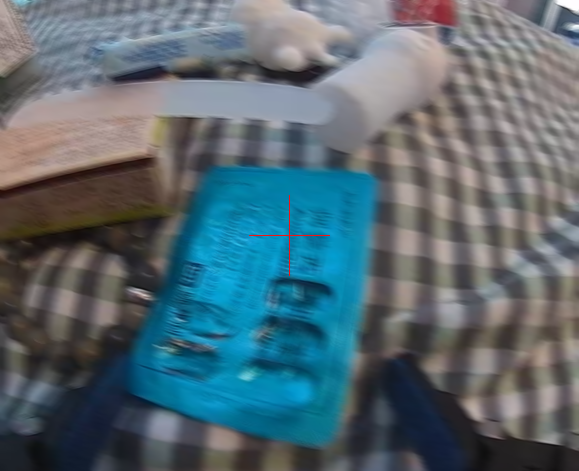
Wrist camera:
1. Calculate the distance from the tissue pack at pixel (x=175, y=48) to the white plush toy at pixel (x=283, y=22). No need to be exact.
about 62 mm
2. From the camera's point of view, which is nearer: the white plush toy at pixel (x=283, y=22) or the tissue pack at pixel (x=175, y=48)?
the tissue pack
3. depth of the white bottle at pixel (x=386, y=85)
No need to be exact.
about 132 mm
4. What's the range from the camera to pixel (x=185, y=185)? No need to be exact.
about 139 mm
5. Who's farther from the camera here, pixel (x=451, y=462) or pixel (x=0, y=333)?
pixel (x=0, y=333)
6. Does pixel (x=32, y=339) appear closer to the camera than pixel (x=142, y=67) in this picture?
yep
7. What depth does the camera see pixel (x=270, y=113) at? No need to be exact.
about 120 mm
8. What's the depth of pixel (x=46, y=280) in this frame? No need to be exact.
about 116 mm
